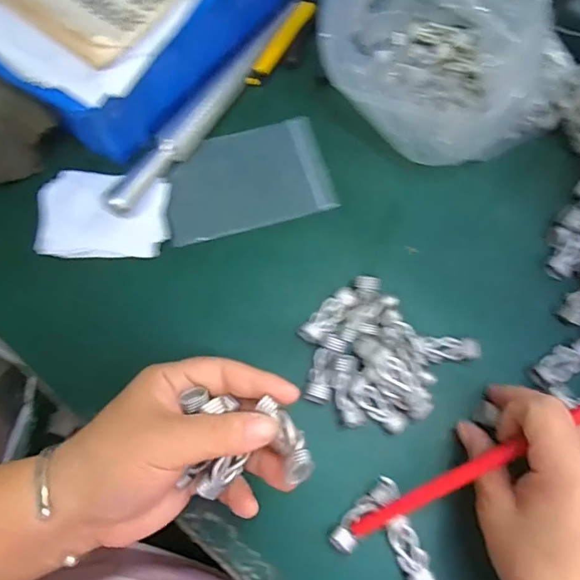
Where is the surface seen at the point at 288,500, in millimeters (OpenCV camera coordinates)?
(-1, 131, 299)

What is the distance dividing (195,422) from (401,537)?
15.4 cm

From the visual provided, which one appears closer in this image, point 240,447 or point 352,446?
point 240,447

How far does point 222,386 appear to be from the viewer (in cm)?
25.4

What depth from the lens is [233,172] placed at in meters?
0.36

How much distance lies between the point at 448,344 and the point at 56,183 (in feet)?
0.97

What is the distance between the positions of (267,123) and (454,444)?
0.876 feet

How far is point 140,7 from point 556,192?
315 mm

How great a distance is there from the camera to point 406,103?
34.5cm

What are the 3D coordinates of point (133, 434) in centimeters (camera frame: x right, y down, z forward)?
(-7.4, 6.8, 22.5)

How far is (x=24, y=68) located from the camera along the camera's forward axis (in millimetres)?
268

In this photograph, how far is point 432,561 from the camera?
0.953 feet

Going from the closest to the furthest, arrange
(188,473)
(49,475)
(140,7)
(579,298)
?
(49,475), (188,473), (140,7), (579,298)

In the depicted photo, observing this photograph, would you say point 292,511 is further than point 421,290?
No

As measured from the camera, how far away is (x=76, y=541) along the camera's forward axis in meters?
0.23

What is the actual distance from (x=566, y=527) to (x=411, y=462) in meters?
0.09

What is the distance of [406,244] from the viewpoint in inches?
13.93

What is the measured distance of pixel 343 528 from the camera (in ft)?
0.94

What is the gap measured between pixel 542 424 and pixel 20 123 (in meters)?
0.37

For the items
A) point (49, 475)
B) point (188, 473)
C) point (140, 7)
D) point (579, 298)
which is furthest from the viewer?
point (579, 298)

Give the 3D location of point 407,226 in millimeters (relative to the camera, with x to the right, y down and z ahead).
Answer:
(87, -47, 356)

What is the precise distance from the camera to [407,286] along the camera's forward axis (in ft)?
1.15

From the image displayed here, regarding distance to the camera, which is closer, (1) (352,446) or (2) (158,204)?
(1) (352,446)
